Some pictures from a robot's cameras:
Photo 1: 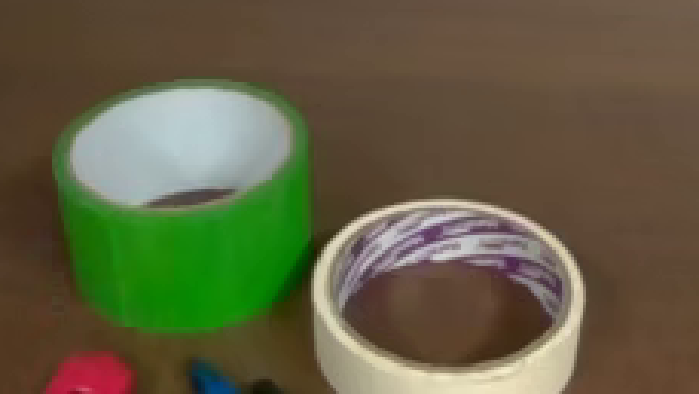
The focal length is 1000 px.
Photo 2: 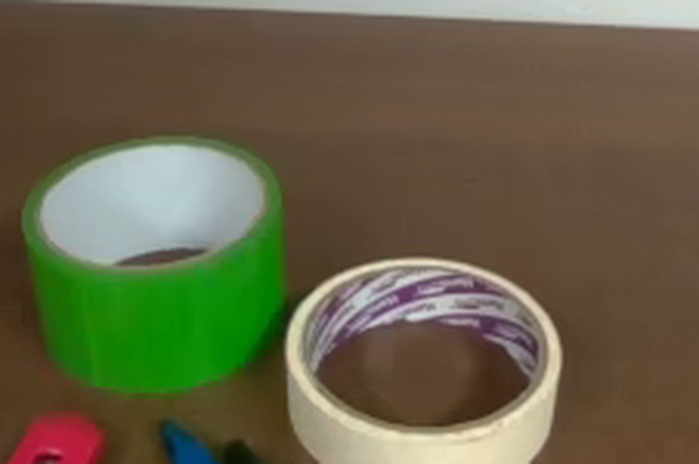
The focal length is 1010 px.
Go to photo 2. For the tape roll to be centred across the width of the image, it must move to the right.
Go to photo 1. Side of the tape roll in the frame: left.
